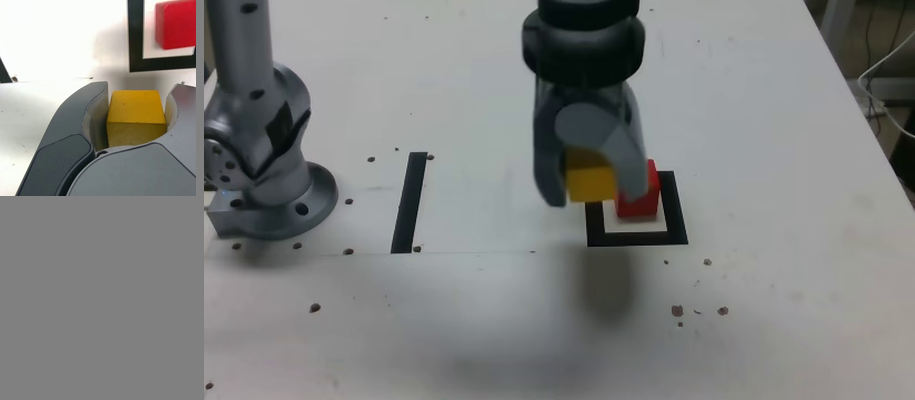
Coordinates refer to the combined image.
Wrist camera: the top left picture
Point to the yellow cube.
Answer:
[136,116]

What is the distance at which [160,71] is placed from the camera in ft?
0.678

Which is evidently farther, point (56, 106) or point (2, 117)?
point (2, 117)

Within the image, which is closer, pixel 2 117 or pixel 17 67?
pixel 17 67

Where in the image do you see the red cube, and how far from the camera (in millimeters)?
(184, 23), 138 millimeters

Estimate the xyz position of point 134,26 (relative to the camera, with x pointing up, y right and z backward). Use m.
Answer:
(0.082, 0.042, -0.180)

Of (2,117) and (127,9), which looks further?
(2,117)

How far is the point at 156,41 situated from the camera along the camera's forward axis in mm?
184

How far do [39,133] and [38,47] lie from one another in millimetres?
159

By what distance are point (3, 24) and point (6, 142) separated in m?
0.223

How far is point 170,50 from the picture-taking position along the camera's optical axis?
19.0cm

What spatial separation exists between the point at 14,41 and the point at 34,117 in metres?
0.124

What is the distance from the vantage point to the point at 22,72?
22.8 centimetres

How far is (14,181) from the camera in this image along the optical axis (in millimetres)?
400

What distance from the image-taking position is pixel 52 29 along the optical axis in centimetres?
19.2

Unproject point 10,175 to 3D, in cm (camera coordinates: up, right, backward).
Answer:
(-18.3, -20.6, -38.6)

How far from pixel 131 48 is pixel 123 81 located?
45mm

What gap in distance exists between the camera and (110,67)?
21.1 centimetres

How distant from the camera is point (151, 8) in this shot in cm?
16.8
